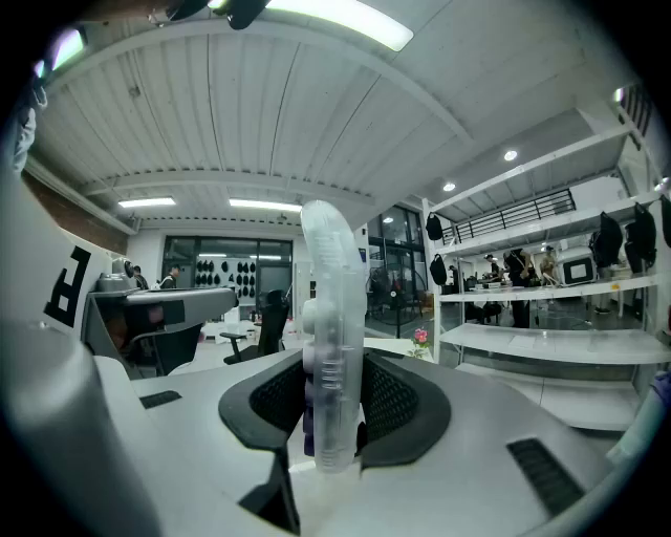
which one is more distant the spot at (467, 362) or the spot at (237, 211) the spot at (237, 211)
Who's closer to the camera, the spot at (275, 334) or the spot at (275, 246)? the spot at (275, 334)
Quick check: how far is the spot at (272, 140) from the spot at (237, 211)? 2.15 m
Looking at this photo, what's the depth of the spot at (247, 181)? 1.95 m
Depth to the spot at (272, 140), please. 1.49 m
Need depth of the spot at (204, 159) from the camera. 1.52 m
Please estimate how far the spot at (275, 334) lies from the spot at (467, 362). 2.23 m
